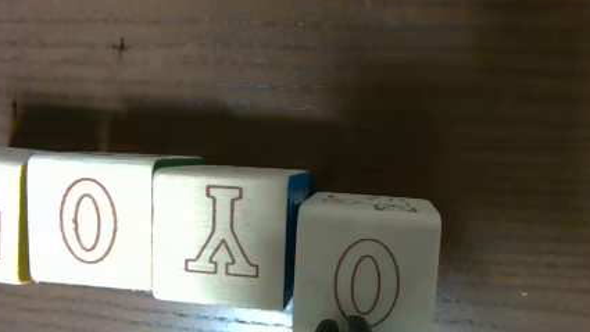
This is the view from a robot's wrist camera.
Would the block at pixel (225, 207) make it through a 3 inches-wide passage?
Yes.
